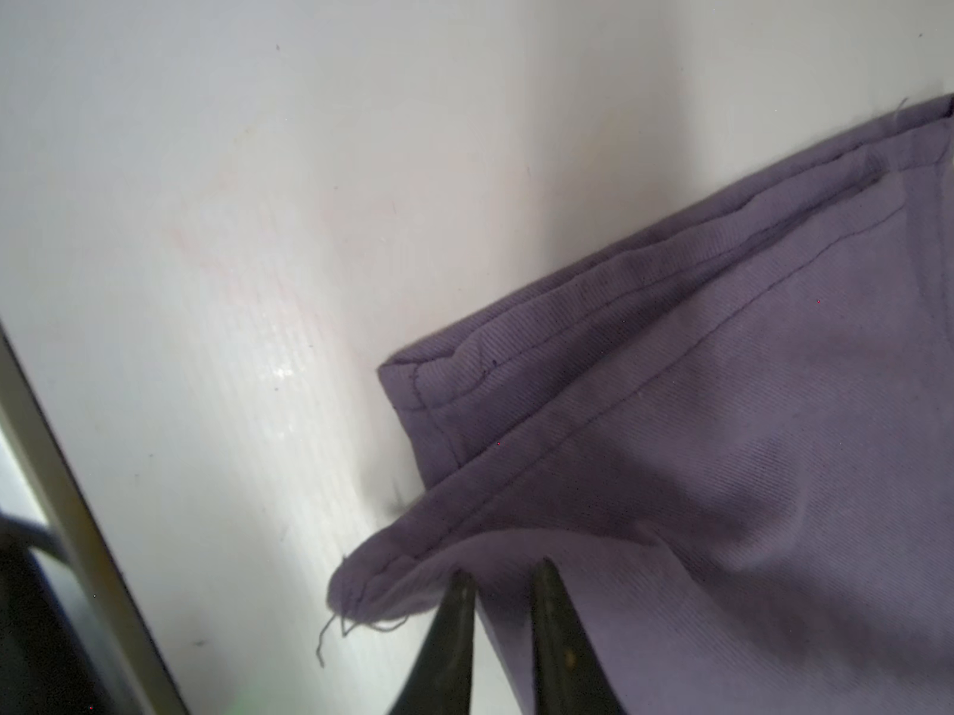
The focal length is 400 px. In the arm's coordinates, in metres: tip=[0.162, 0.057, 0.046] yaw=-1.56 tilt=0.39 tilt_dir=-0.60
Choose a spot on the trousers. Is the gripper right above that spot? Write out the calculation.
Trousers: pixel (769, 403)
Going straight down, the gripper lands at: (503, 577)
Error right in the picture ≈ 0.098 m
Error up in the picture ≈ 0.027 m
Picture right, in the arm's axes = (cos(yaw), sin(yaw)) = (cos(-1.56), sin(-1.56)) = (0.011, -1.000)
Picture up, in the arm's axes = (-sin(yaw), cos(yaw)) = (1.000, 0.011)
Move = error right * picture right + error up * picture up = 0.098 * (0.011, -1.000) + 0.027 * (1.000, 0.011) = (0.028, -0.098) m
Target = tip + move = (0.162, 0.057) + (0.028, -0.098) = (0.190, -0.041) m
Length of the move = sqrt(0.028^2 + (-0.098)^2) = 0.102 m
Lined up (within 0.02 m)? 0.102 >= 0.02, so no
